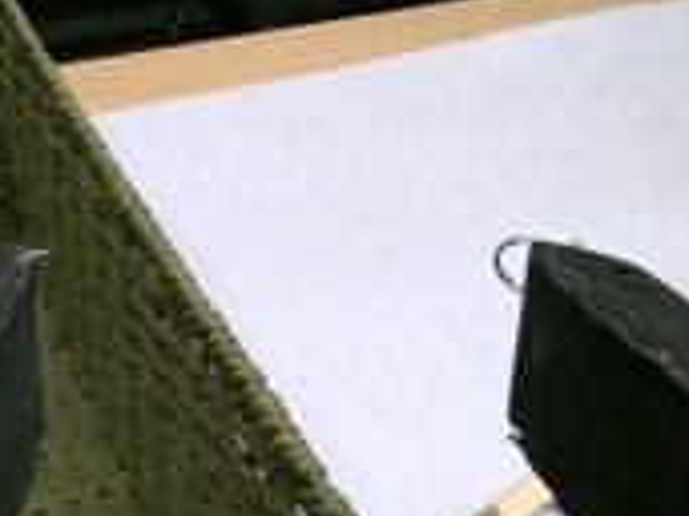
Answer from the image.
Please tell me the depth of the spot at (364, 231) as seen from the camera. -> Close to 0.440 m.
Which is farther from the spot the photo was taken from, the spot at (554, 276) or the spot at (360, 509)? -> The spot at (360, 509), it's more distant.
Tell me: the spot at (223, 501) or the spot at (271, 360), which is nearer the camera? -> The spot at (223, 501) is closer.
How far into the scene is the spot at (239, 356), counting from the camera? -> The depth is 0.188 m.
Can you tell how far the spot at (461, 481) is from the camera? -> The depth is 0.328 m.
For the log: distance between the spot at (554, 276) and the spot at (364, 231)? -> Approximately 0.338 m.
